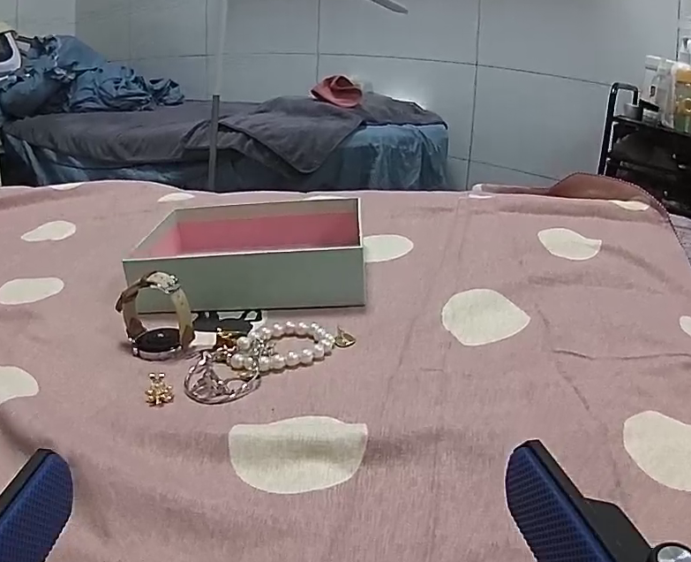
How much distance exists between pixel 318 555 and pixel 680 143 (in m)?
0.967

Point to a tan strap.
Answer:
(161, 318)

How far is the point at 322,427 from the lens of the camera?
0.897 feet

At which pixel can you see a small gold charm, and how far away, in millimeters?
(158, 391), 316 millimeters

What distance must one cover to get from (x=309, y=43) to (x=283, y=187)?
0.909m

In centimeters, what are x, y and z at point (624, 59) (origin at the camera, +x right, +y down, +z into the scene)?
(76.4, -59.2, 123.7)

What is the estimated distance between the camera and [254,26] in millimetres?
1897

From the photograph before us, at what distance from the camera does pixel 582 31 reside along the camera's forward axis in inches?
50.33

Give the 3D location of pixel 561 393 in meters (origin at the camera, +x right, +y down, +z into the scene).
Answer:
(0.127, 0.064, 0.294)

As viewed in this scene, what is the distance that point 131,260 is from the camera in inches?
16.35

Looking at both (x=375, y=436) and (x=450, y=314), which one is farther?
(x=450, y=314)

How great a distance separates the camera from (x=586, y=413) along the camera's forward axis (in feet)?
0.891

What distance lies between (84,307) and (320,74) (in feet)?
5.194

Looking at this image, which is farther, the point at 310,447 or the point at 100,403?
the point at 100,403

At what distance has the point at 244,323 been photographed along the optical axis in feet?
1.345

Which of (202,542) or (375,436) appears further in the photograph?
(375,436)

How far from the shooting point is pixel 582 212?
1.975ft

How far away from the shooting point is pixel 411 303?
42.5 cm

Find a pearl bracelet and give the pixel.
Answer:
(293,349)

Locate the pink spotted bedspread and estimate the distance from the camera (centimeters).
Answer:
[381, 539], 20.4 centimeters

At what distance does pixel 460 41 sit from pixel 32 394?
1541mm
